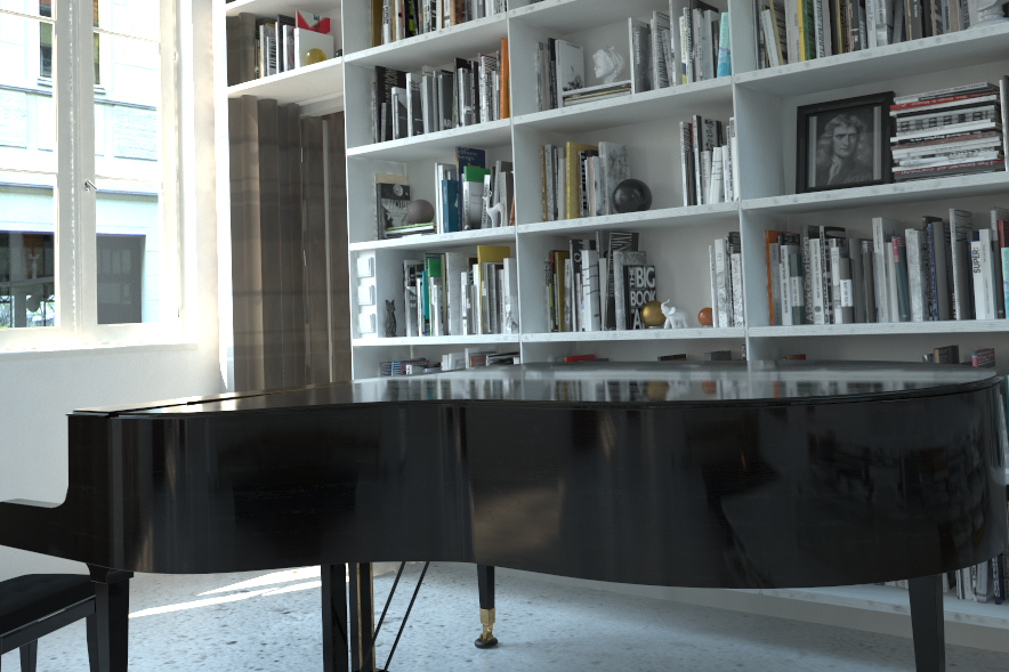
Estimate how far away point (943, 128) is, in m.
2.774
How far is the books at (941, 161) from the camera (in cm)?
277.1
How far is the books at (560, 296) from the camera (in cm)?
354.3
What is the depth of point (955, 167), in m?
2.772
